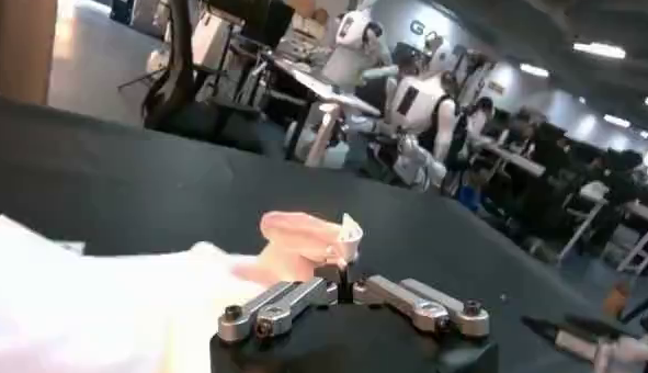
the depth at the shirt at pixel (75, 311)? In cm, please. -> The camera is separated from the shirt at pixel (75, 311) by 23.8 centimetres.
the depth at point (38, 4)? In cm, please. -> The camera is separated from point (38, 4) by 171.2 centimetres.
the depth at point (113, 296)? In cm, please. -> The camera is separated from point (113, 296) by 26.1 centimetres.
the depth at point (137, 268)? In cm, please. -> The camera is separated from point (137, 268) by 29.7 centimetres.
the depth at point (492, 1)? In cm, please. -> The camera is separated from point (492, 1) by 593.6 centimetres.
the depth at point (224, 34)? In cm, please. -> The camera is separated from point (224, 34) by 219.0 centimetres.
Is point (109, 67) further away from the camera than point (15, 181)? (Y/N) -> Y
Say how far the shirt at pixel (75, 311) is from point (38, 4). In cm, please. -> Measured point to point, the shirt at pixel (75, 311) and point (38, 4) are 212.1 centimetres apart.
